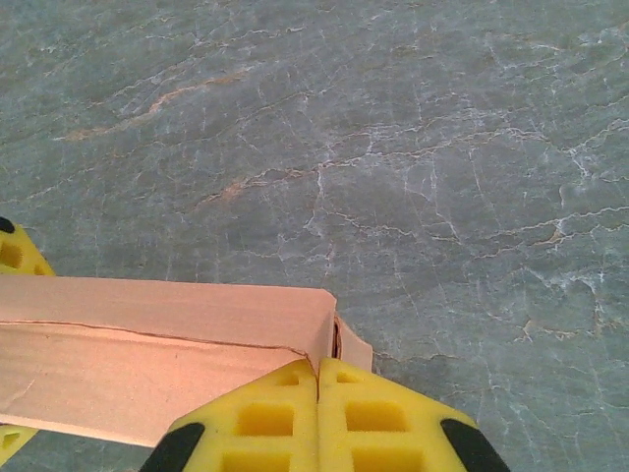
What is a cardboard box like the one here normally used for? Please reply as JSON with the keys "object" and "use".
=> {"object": "cardboard box", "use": "packing, storing or shipping items"}
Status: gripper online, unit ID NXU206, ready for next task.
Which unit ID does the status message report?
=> NXU206
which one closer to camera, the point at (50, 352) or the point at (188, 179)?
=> point at (50, 352)
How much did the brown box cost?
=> The photo can't tell me what the box cost.
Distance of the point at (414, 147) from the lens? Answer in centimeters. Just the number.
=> 23.8
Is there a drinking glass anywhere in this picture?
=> No, there isn't.
